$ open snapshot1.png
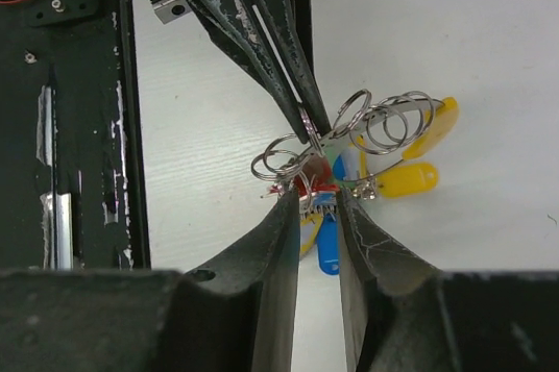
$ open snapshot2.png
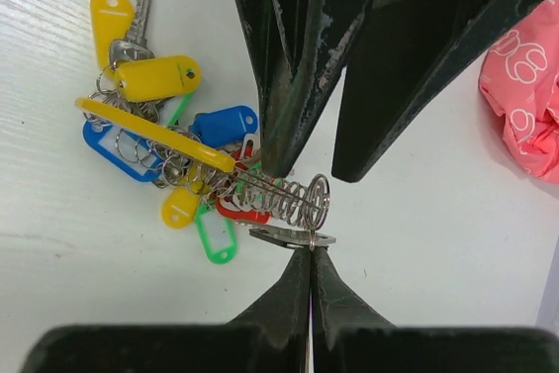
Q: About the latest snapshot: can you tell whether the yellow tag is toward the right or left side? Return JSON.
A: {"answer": "left"}
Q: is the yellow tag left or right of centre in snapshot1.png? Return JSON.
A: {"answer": "right"}
